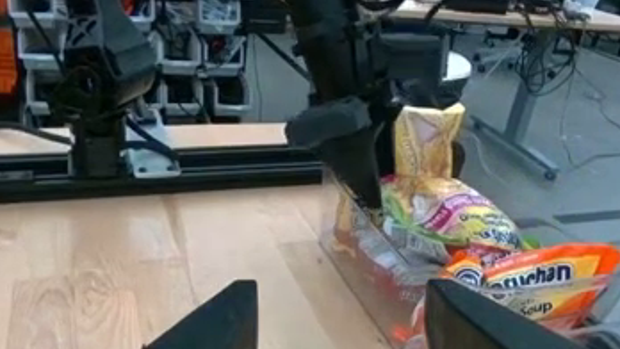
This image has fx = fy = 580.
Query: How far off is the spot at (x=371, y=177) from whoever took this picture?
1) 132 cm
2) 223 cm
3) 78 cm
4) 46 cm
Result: 4)
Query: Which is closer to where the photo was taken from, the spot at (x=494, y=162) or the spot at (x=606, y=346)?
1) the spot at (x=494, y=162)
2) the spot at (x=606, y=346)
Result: 2)
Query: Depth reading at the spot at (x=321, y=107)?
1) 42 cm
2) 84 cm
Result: 1)
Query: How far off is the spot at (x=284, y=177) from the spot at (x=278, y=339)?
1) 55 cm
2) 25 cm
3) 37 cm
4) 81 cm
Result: 2)
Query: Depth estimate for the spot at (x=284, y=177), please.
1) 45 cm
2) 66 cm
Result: 2)
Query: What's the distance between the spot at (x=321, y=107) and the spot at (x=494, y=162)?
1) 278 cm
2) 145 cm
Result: 1)
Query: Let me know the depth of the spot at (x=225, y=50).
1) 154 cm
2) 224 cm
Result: 2)
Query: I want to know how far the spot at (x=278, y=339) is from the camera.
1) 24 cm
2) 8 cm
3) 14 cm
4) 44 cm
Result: 4)
